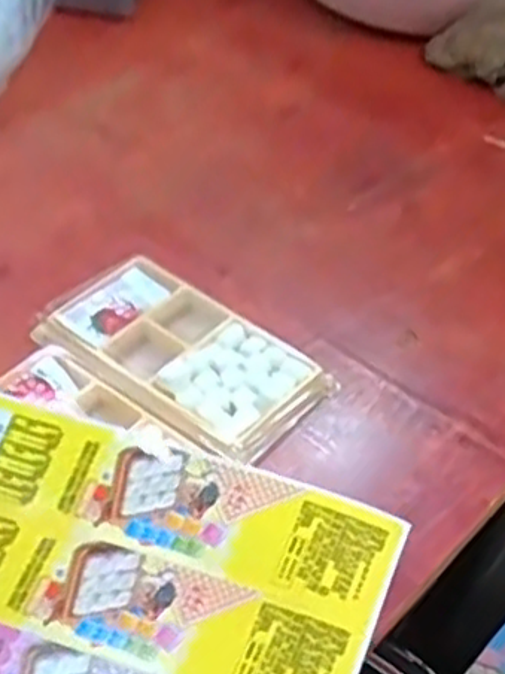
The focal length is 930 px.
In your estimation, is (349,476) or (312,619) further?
(349,476)

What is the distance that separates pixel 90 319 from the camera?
47.5 cm

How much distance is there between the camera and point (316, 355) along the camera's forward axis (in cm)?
48.7

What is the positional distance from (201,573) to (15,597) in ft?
0.227

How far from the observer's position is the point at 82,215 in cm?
55.7

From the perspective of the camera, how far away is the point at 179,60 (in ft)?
2.242

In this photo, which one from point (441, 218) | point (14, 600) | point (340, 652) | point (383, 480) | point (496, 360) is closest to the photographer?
point (340, 652)

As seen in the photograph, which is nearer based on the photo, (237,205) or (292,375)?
(292,375)

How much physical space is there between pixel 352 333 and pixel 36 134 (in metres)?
0.242

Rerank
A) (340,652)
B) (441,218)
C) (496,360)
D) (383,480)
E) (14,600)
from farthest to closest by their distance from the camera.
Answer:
(441,218), (496,360), (383,480), (14,600), (340,652)

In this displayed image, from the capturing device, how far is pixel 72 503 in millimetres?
343

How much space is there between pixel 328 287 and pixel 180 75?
0.230 metres

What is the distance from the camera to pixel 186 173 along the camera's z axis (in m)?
0.593

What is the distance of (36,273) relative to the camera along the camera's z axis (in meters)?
0.526

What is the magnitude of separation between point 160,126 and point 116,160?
0.052 meters

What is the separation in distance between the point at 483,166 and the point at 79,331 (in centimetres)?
28.8

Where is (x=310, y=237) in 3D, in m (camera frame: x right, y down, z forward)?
(0.034, -0.055, 0.554)

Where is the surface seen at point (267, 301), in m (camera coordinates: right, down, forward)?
(0.008, -0.017, 0.508)

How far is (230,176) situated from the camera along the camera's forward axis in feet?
1.963

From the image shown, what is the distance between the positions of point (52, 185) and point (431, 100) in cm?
26.1

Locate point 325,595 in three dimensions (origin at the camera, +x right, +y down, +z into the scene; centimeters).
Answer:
(2.5, 8.8, 30.5)

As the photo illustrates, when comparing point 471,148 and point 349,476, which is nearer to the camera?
point 349,476

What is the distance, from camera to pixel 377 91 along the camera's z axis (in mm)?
663
